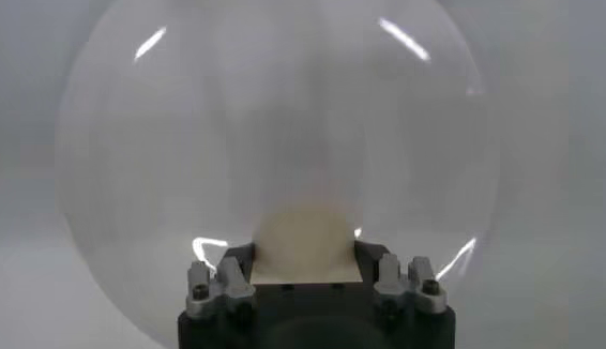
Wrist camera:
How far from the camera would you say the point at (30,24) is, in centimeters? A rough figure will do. 26
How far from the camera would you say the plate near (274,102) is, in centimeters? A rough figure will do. 27
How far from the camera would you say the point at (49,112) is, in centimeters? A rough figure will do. 26
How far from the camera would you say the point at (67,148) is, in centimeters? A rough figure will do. 24
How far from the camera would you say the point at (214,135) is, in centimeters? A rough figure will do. 27
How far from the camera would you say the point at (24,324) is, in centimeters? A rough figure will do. 26
